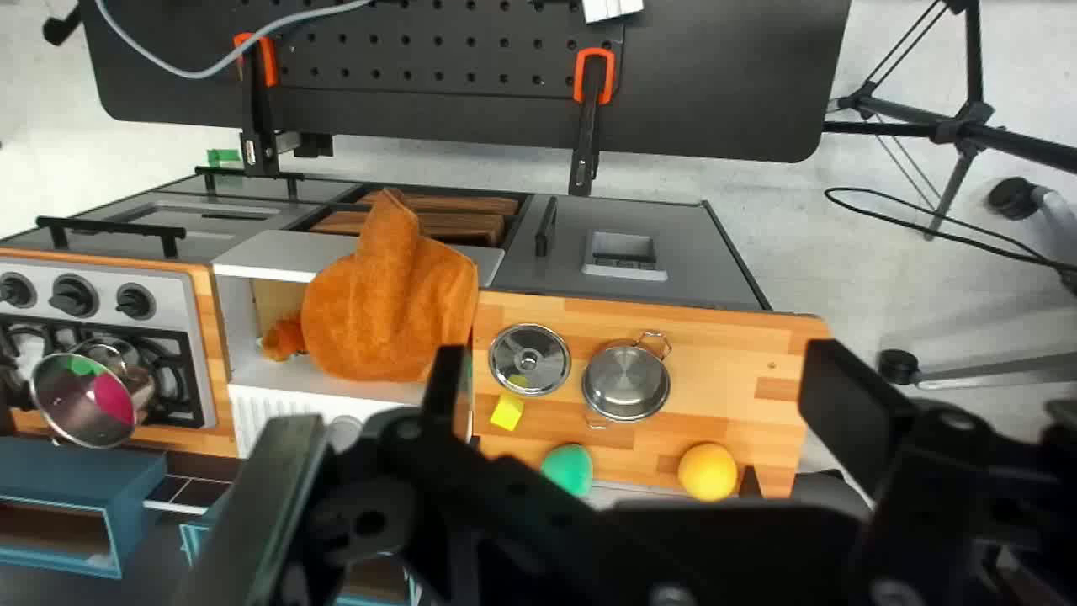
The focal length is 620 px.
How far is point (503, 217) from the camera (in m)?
1.058
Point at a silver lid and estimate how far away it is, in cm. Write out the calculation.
Pixel: (540, 375)
Endpoints: (489, 360), (570, 360)
Apparent size = 570 - 489 = 81 px
Physical size: about 9.8 cm
Depth = focal length * physical size / apparent size = 620 * 9.8 / 81 = 75.0 cm
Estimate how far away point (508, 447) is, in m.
0.790
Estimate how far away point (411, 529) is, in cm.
11.2
